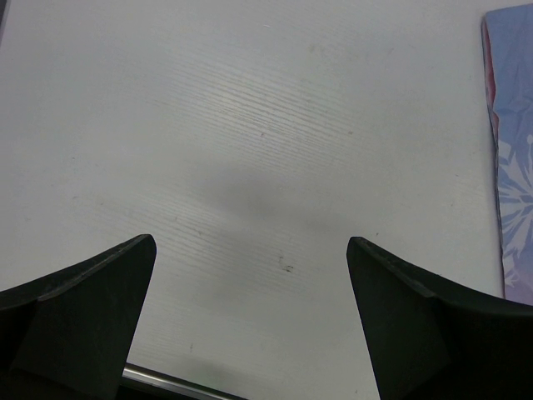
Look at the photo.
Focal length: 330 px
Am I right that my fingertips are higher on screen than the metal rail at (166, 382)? yes
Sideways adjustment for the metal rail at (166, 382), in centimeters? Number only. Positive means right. -8.6
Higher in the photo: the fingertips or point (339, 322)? the fingertips
